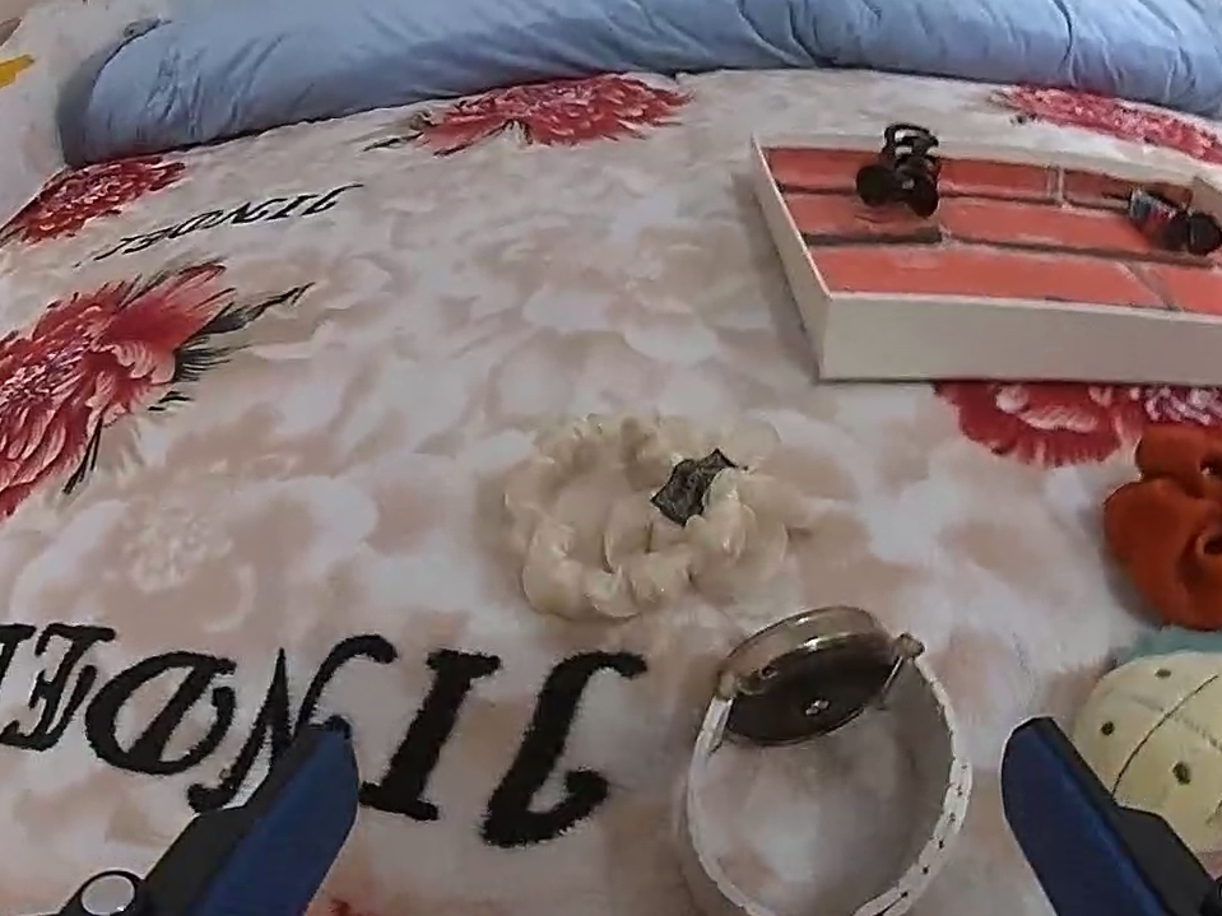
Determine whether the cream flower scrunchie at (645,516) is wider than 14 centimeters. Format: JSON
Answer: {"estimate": false}
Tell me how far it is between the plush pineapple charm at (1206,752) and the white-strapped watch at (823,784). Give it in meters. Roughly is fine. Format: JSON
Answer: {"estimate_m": 0.08}
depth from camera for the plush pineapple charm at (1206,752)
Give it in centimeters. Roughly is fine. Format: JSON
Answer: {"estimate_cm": 12}
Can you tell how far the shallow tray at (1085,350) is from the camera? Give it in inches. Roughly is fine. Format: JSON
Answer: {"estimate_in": 11}
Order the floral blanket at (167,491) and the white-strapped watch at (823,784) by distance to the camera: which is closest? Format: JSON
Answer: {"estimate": "white-strapped watch"}
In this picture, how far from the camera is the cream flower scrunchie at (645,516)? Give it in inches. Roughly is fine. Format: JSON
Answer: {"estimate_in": 8}
